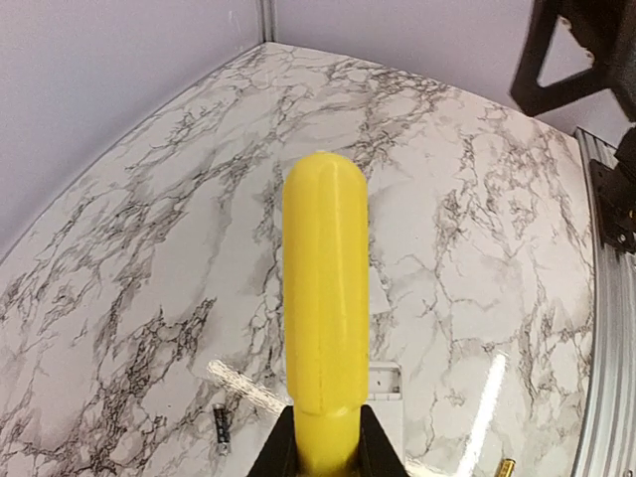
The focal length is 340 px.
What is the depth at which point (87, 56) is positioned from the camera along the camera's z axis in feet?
1.166

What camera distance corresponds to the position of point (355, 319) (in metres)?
0.067

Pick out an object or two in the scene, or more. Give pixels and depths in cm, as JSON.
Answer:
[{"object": "yellow-handled screwdriver", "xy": [323, 318], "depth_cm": 6.5}]

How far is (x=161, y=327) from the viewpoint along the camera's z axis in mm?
285

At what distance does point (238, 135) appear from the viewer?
17.74 inches

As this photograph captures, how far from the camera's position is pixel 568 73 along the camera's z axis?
449 millimetres

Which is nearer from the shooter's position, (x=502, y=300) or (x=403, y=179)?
(x=502, y=300)

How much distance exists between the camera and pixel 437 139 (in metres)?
0.455

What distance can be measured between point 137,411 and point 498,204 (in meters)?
0.455

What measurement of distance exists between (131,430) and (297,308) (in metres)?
0.271

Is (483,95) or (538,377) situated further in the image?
(483,95)

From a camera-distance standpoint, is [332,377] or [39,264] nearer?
[332,377]

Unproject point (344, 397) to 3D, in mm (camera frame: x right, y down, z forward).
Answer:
(4, 32, 66)

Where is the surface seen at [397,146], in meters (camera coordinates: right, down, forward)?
(0.101, -0.136, 0.441)

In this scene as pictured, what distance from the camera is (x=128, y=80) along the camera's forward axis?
446mm

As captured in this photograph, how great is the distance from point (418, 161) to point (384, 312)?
0.223 m

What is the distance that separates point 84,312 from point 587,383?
52.8cm

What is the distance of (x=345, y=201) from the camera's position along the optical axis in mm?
67
